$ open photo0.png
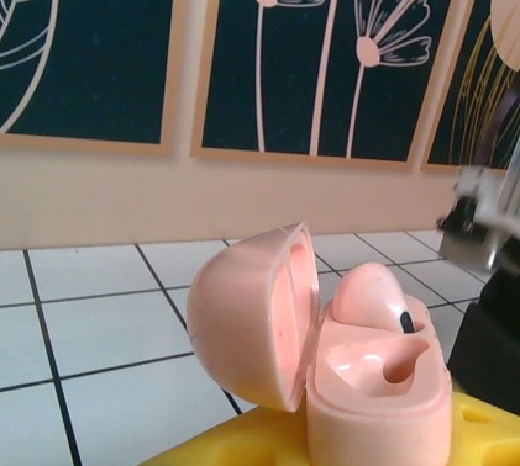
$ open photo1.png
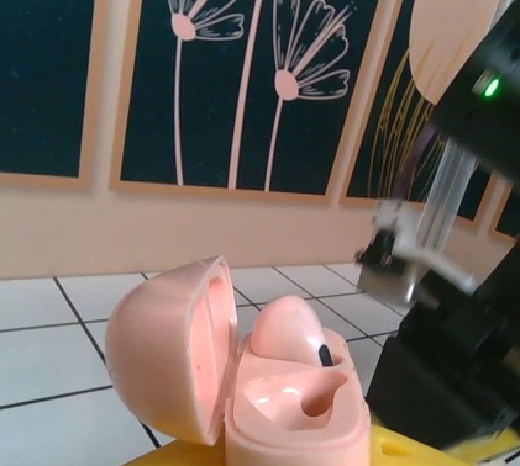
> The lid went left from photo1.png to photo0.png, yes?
no
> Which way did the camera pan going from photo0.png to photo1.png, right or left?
right
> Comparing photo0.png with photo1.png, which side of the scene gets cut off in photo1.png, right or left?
left
